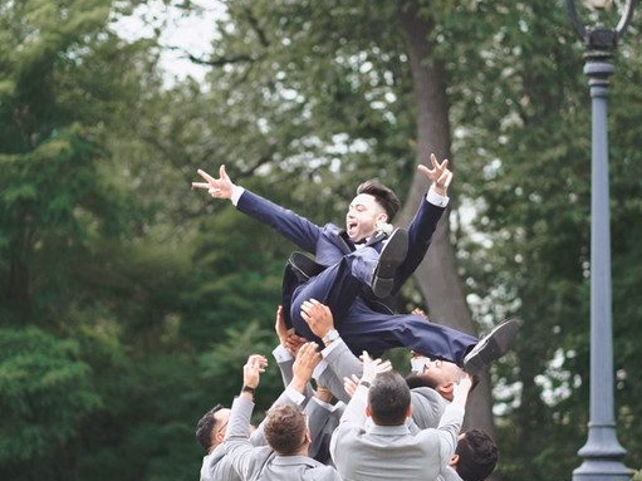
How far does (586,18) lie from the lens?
29934 millimetres

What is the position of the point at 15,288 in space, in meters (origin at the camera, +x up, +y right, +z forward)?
(-0.79, -5.03, 35.32)

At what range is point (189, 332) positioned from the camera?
124ft

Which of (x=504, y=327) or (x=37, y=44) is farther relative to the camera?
(x=37, y=44)

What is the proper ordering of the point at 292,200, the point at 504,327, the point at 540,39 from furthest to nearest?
1. the point at 292,200
2. the point at 540,39
3. the point at 504,327

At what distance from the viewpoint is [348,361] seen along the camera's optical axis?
10664 mm

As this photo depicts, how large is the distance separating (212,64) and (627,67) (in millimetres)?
10436

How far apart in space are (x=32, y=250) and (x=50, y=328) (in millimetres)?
1772

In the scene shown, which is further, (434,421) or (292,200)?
(292,200)

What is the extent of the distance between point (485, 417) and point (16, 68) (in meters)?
9.29

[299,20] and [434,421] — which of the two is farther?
[299,20]

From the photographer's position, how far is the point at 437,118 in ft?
106

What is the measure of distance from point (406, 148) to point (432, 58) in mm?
4455

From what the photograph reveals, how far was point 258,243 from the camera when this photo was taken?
130 ft

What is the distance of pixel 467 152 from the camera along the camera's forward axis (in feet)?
119

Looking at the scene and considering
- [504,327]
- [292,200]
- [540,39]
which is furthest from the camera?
[292,200]

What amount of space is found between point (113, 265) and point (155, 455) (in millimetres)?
3353

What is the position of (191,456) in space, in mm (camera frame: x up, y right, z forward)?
(-3573, -2140, 35456)

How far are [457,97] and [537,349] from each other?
502cm

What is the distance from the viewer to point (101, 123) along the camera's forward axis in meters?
37.6

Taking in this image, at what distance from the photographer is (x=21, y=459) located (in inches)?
1295

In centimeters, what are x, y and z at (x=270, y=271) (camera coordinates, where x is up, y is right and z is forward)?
(-55, -89, 3776)

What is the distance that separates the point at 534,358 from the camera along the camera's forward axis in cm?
3717
